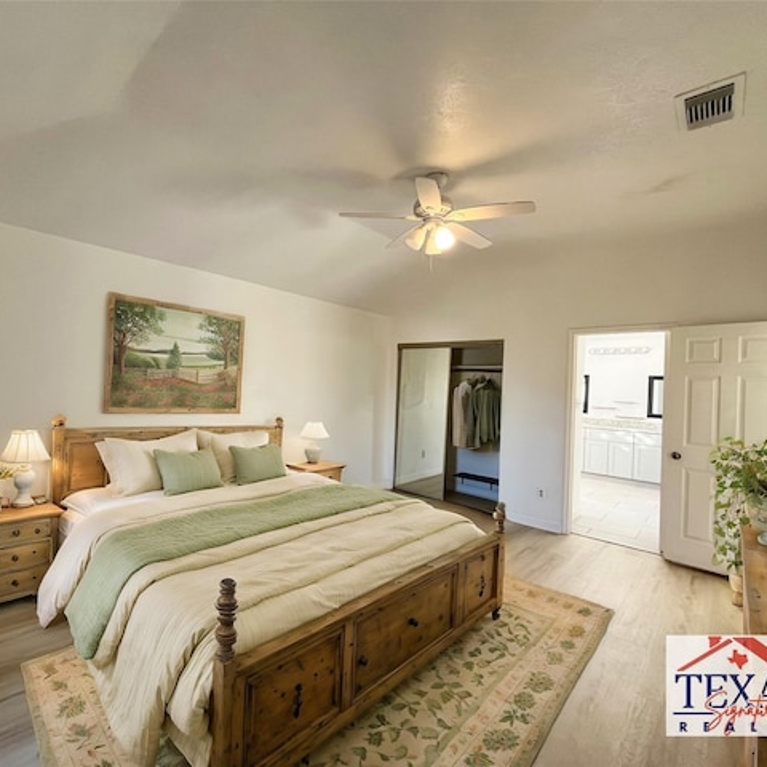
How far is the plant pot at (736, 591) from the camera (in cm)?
303.3
